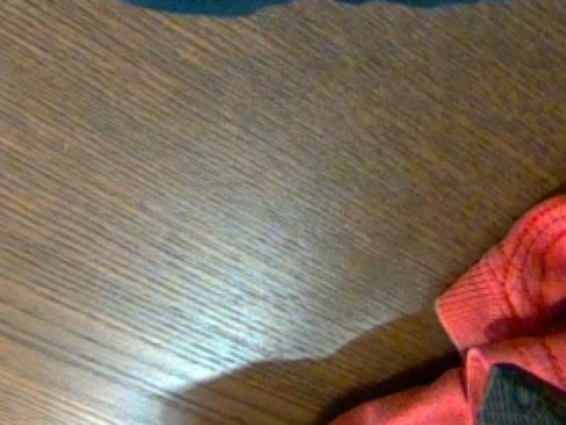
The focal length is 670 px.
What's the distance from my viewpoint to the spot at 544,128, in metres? It's 0.169m away.
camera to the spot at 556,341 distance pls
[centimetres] Around 17.7cm.
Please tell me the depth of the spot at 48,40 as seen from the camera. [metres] Approximately 0.138m.
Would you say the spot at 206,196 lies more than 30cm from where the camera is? no
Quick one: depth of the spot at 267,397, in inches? Somewhere near 8.2in.
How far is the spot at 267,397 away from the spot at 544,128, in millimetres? Best guess: 108mm.
